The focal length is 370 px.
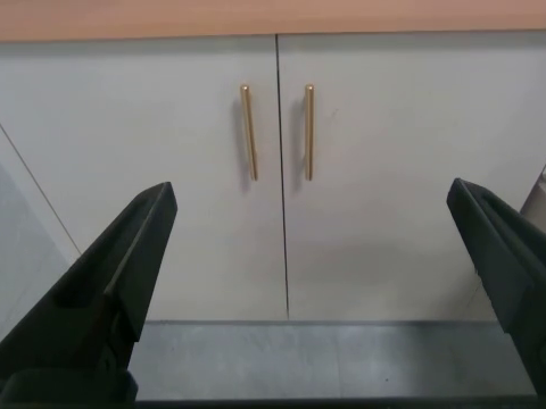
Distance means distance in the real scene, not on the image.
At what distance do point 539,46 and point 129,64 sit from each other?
20.04 inches

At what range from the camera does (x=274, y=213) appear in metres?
0.656

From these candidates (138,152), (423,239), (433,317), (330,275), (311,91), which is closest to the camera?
(311,91)

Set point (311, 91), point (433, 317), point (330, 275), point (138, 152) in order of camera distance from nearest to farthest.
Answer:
point (311, 91) < point (138, 152) < point (330, 275) < point (433, 317)

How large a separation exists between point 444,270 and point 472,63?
0.451 metres

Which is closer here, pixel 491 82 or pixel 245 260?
pixel 491 82

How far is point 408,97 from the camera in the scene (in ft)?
1.620

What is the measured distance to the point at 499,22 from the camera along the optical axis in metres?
0.419

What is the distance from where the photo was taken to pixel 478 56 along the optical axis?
0.450 metres

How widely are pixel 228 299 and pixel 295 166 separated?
16.09 inches

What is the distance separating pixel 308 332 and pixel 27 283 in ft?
2.193

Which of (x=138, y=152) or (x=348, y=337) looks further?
(x=348, y=337)

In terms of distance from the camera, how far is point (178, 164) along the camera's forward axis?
0.585 metres

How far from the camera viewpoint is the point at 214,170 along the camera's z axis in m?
0.594

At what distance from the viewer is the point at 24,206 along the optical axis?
0.651 metres

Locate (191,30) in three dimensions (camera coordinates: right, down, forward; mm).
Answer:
(-94, -203, 435)

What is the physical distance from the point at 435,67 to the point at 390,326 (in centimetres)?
75.7

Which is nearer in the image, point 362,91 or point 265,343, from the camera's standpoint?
point 362,91

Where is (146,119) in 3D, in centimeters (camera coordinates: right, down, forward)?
(-17.9, -11.9, 53.1)

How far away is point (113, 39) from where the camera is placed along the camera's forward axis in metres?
0.445

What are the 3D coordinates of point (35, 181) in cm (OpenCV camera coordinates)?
(-38.8, -3.8, 61.8)

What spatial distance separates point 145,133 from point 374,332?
0.792 meters

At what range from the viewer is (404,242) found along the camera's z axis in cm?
70.1
